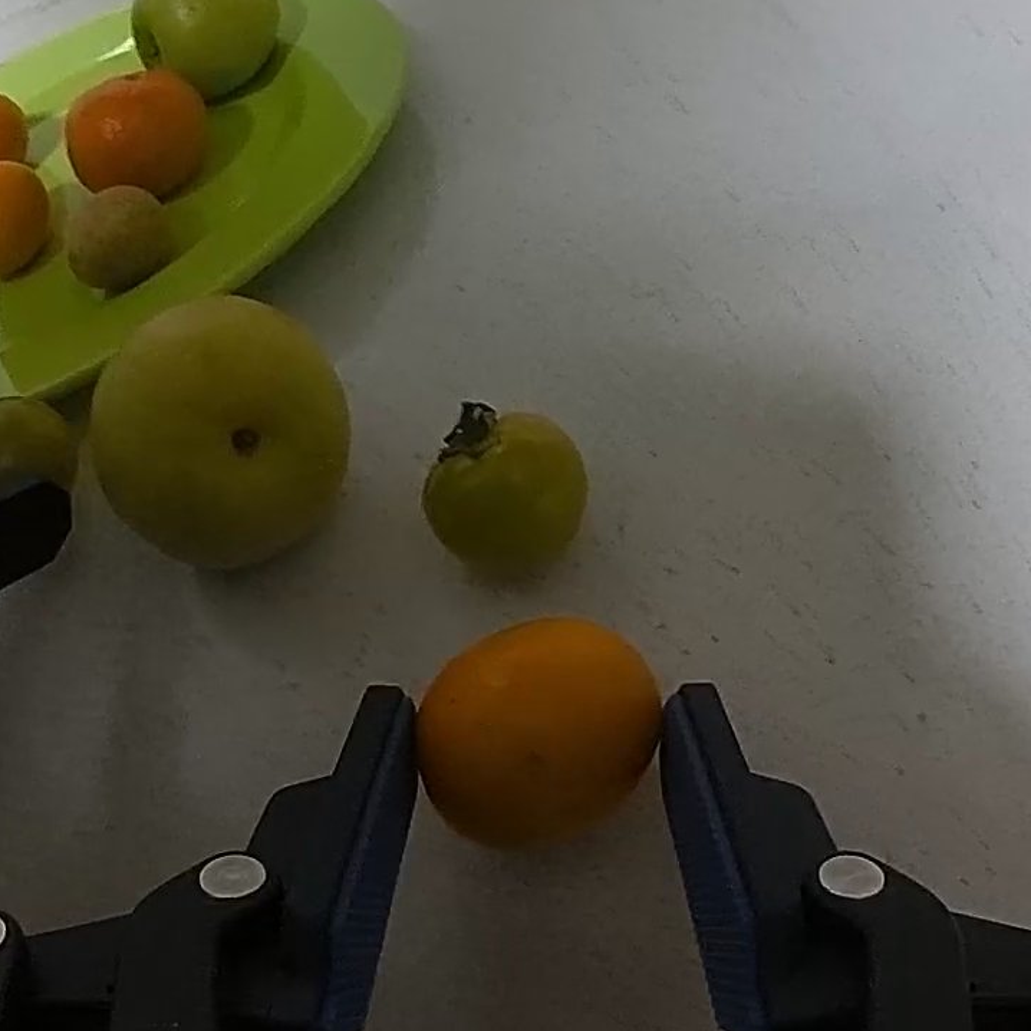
> If only the left half of the picture were kept, would the apple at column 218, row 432 be cropped out?
no
> Splitting the image with a vertical line between the apple and the orange at column 537, row 730, is the orange at column 537, row 730 in the left or right part?
right
> Calling sorted(objects, key=lambda o: o.y) on pixel coordinates with y pointing down, which is last, the orange at column 537, row 730 or the apple?
the orange
